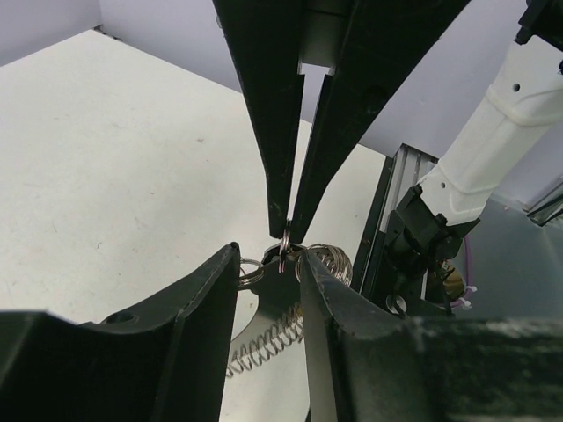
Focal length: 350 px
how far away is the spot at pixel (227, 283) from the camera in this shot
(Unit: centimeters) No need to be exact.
11 centimetres.
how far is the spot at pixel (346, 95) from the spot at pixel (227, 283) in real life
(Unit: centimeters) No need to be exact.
7 centimetres.
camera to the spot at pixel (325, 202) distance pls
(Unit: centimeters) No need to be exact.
58 centimetres.
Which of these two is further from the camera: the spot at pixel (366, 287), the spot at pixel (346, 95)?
The spot at pixel (366, 287).
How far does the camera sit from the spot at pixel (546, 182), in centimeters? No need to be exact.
65 centimetres.
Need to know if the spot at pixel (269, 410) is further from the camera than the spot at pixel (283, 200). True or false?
True.
